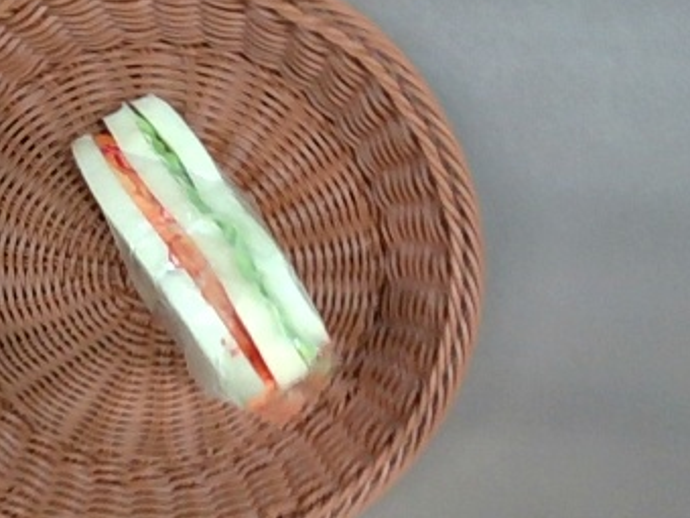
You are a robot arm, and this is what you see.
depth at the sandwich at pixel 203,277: 0.30 m
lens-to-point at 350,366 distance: 0.41 m
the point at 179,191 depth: 0.32 m
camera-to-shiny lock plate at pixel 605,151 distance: Can't see any shiny lock plate
